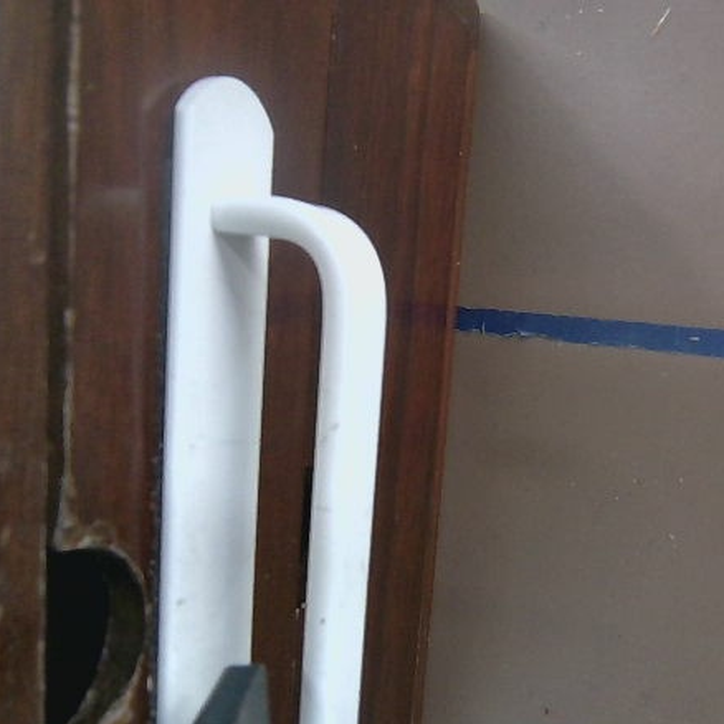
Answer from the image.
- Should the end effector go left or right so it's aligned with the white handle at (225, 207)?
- Left, as far as I can tell.
